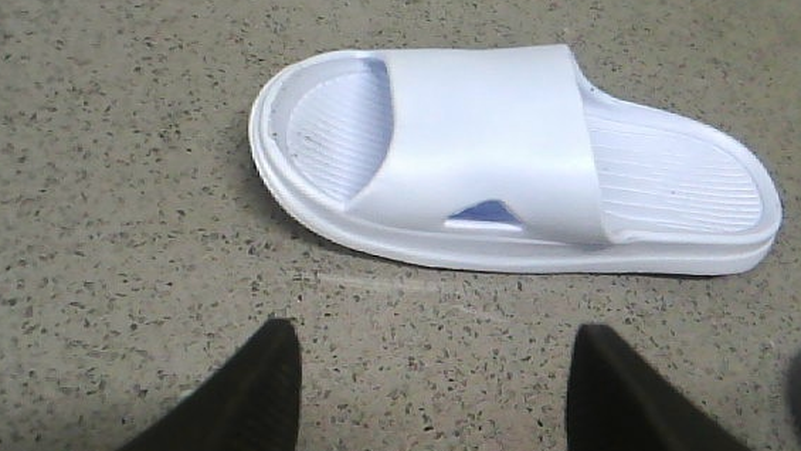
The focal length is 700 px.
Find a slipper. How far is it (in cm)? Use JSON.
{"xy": [448, 158], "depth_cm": 25.2}
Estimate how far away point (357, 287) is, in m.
0.261
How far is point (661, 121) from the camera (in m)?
0.333
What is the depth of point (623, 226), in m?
0.287
